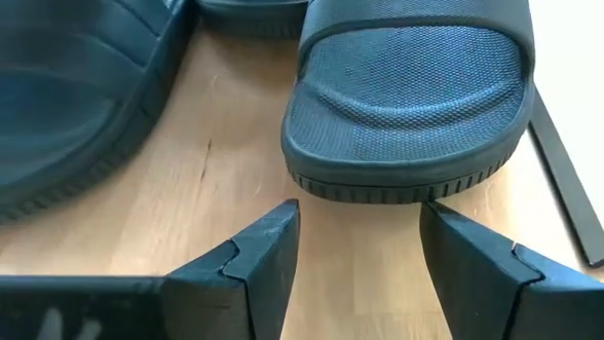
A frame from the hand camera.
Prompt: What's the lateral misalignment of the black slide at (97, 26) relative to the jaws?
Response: 0.119m left.

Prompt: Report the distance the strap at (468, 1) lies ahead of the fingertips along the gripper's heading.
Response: 0.021m.

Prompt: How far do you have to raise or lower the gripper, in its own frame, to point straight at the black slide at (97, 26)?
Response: 0.061m up.

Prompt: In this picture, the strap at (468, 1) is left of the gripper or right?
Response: Right.

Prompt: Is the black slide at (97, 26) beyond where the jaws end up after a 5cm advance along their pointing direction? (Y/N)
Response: Y.

